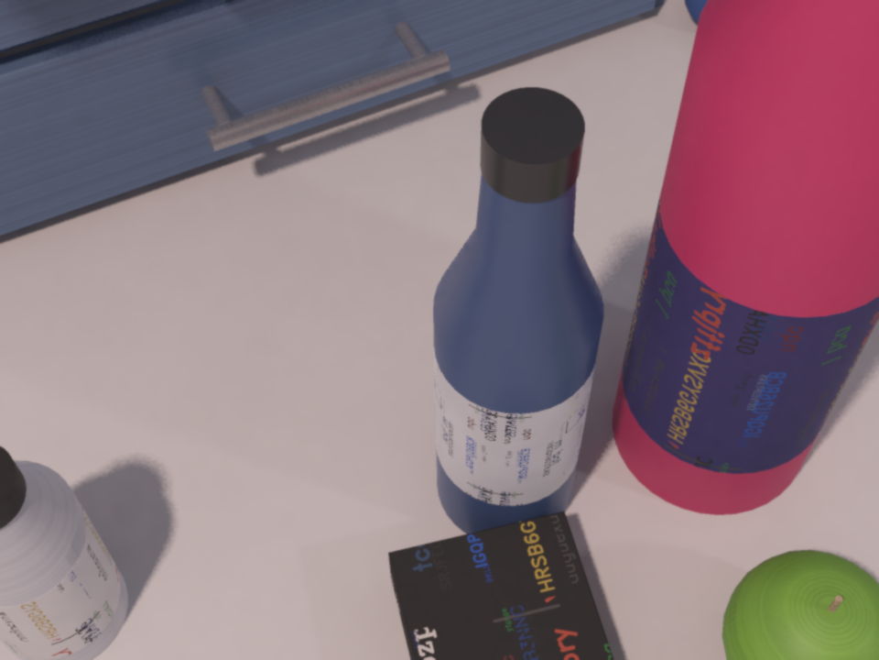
Question: Please compare the bottle at (516, 324) and pixel (628, 565) and say which is nearer to the camera.
Answer: Pretty sure it's the bottle at (516, 324).

Question: Which one is more in the foreground, pixel (578, 607) or pixel (41, 142)?
Answer: Pixel (578, 607) is in front.

Question: I need the actual distance from pixel (347, 404) to the bottle at (516, 324), not the on-screen one. Report lengths in centimetres.
Answer: The distance is about 18.5 centimetres.

Question: the depth at pixel (347, 404), in centimetres?
Answer: Approximately 57.0 centimetres.

